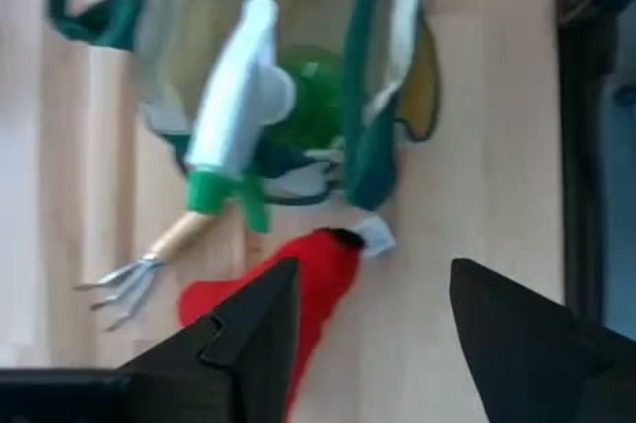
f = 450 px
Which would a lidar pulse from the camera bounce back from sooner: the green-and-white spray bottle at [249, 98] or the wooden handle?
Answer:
the green-and-white spray bottle
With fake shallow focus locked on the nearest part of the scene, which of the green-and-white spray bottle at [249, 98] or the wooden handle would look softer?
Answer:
the wooden handle
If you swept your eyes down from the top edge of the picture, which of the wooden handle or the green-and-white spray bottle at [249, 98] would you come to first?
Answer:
the green-and-white spray bottle
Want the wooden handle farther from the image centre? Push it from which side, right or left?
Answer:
right
